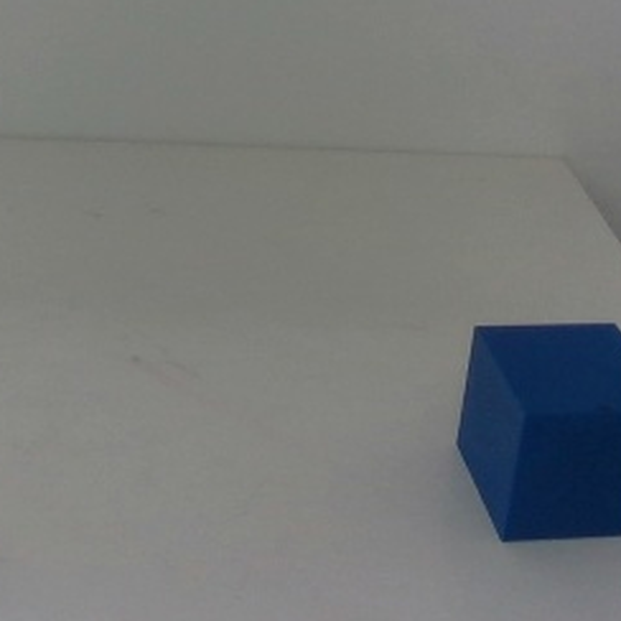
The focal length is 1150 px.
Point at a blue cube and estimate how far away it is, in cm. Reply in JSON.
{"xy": [568, 431], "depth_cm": 35.5}
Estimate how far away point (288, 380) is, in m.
0.454
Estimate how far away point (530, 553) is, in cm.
37.0
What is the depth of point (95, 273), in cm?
52.6
